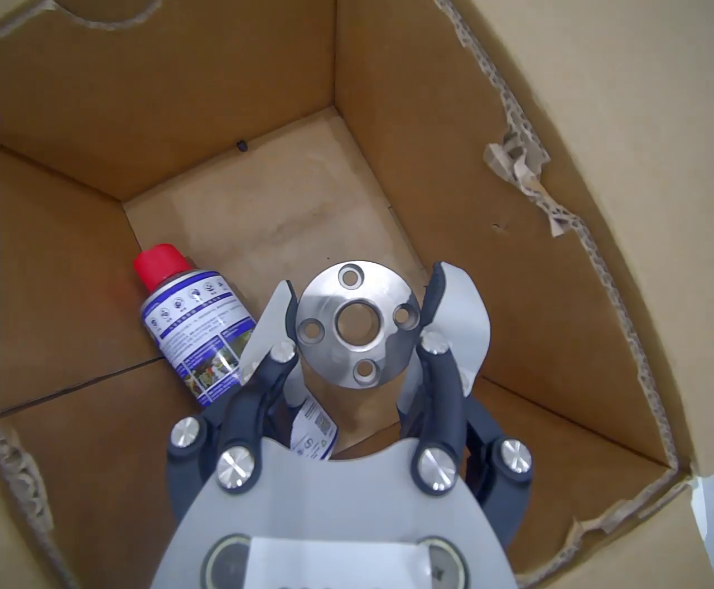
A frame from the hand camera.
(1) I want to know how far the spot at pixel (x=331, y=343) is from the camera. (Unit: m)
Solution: 0.125 m
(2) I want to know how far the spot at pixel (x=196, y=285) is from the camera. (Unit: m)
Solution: 0.177 m
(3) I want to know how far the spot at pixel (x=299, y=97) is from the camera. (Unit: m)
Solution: 0.221 m
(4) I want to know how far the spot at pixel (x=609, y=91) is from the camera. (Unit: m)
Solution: 0.087 m
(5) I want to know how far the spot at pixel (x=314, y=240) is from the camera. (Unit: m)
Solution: 0.239 m
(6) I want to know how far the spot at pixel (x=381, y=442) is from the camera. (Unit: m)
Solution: 0.218 m
